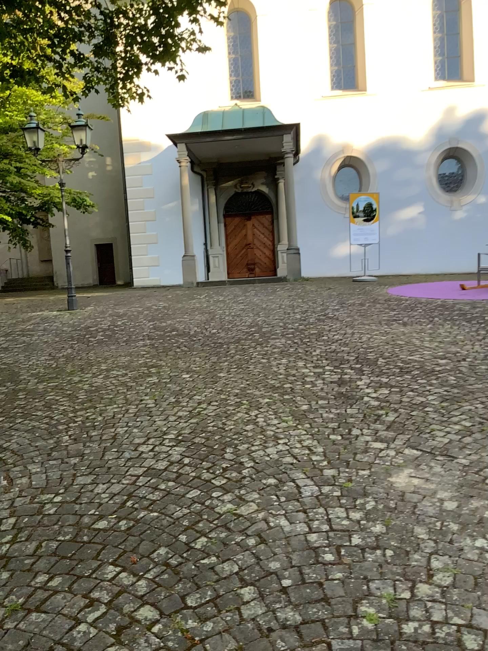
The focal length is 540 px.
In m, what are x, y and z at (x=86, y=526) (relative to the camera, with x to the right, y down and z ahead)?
(-0.70, 0.93, 2.43)

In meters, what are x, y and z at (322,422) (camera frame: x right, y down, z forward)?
(0.53, 0.68, 3.59)

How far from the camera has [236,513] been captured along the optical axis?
244 cm

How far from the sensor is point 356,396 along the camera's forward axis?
406 cm

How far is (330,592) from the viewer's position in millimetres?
1879

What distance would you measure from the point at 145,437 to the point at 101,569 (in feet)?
4.52

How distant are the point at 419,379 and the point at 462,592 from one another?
262cm

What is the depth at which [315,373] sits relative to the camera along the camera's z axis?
4727 mm

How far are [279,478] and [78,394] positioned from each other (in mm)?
2374

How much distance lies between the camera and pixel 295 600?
6.10 ft

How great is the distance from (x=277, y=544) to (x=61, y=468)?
4.76 feet

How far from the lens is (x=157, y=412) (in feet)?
13.1

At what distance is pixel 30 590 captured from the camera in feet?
6.64

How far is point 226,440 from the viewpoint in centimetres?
336

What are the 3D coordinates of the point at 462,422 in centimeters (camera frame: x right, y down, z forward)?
(138, 65, 342)

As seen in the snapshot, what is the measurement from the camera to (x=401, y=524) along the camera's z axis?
2299mm

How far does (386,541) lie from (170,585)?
860mm
